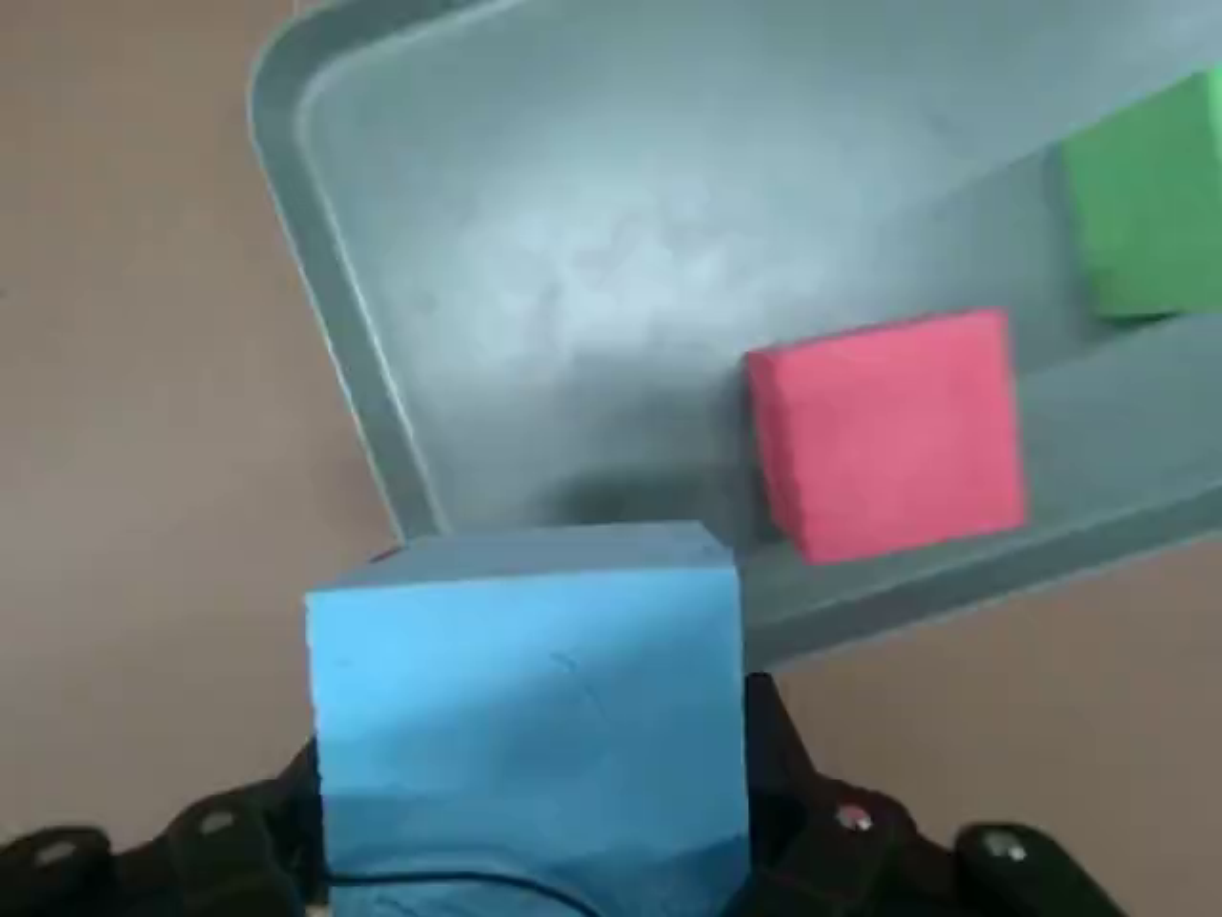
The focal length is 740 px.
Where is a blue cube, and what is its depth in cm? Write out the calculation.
Location: (526, 696)
Opposite edges: (318, 735), (744, 717)
Span in the image = sqrt((744 - 318)^2 + (735 - 717)^2) = 426 px
Physical span: about 6.0 cm
Depth = focal length * physical span / span in the image = 740 * 6.0 / 426 = 10.4 cm
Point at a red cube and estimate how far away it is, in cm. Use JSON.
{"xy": [890, 434], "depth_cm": 19.5}
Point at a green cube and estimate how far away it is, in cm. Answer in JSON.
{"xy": [1150, 213], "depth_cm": 20.9}
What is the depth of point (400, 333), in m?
0.26
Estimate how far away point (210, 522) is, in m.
0.27
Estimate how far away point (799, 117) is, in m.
0.24
